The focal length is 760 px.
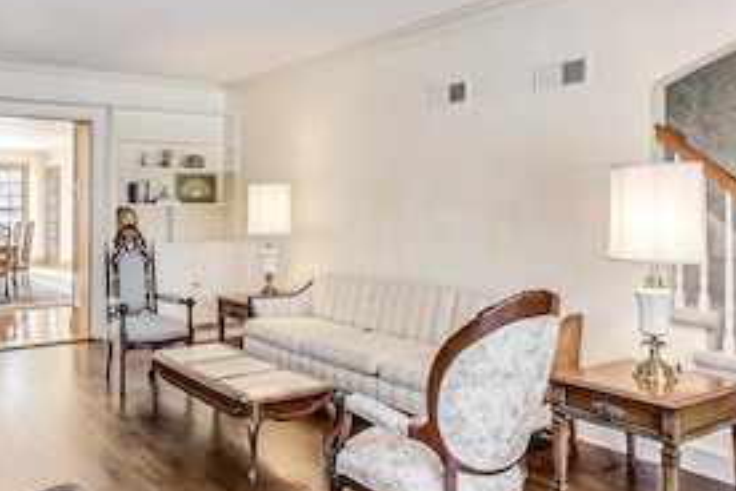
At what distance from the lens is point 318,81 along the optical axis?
6.86m

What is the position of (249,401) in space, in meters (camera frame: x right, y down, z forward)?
(-0.61, 0.78, 3.70)

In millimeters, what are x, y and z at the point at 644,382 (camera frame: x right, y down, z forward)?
(1162, 606, 3527)

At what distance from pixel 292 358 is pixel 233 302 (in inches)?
47.0

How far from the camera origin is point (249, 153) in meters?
7.93

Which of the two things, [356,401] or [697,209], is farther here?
[697,209]

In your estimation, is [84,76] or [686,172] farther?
[84,76]

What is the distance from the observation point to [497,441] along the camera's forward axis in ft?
9.01

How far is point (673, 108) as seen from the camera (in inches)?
243

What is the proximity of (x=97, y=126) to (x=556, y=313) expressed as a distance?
231 inches

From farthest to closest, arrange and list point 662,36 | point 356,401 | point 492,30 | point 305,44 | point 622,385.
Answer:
point 305,44
point 492,30
point 662,36
point 622,385
point 356,401

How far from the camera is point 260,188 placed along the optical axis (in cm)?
671

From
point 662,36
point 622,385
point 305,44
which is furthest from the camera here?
point 305,44

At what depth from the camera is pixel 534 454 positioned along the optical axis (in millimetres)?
4381

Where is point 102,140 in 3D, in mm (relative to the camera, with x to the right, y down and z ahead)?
(-2677, -1050, 7338)

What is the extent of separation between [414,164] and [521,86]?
105cm

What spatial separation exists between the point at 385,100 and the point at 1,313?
5626mm

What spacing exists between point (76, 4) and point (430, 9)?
2.34m

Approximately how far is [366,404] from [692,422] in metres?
1.40

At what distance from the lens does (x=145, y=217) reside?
25.4ft

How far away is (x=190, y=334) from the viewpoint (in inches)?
219

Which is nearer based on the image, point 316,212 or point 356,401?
point 356,401

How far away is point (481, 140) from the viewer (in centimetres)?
529
